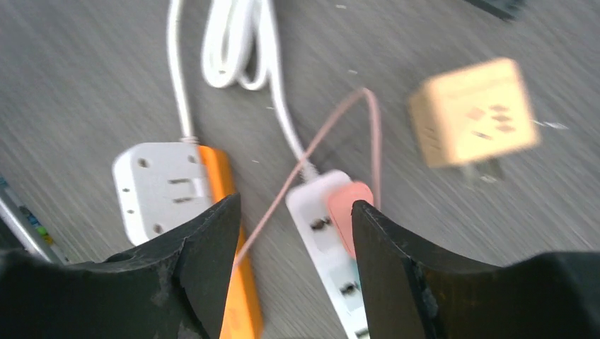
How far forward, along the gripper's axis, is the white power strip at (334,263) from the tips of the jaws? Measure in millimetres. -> 5 millimetres
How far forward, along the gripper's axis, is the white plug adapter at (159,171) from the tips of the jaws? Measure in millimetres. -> 35 millimetres
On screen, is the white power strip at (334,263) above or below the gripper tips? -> Below
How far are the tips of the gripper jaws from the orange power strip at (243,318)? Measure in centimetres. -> 11.9 centimetres
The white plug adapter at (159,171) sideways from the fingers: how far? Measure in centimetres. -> Left by 8.4 centimetres
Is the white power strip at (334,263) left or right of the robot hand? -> Right
